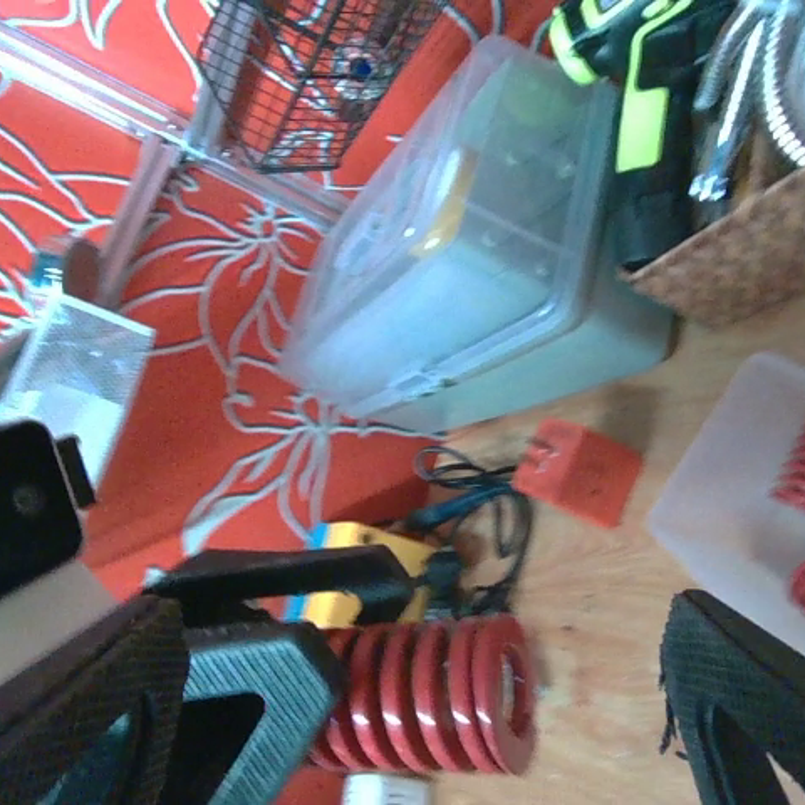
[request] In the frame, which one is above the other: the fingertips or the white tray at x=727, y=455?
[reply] In the frame, the white tray at x=727, y=455 is above the fingertips.
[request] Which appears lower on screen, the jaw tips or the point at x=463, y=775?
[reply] In the image, the point at x=463, y=775 appears lower than the jaw tips.
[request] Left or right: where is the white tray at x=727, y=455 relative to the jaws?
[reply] Relative to the gripper, the white tray at x=727, y=455 is on the right.
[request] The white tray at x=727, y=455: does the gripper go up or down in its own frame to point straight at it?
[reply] In the tool frame, pointing straight at the white tray at x=727, y=455 requires the gripper to move down.
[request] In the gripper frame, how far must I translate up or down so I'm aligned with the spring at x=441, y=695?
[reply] The TCP, moving up or down in the gripper's own frame to center on the spring at x=441, y=695, needs to go 3.0 centimeters down.
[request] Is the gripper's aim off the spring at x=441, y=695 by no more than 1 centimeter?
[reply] no
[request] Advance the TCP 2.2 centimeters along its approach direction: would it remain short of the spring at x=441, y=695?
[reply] no
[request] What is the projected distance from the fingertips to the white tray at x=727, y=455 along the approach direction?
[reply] Depth-wise, along the approach, the white tray at x=727, y=455 lies in front of the fingers by 22.2 centimeters.
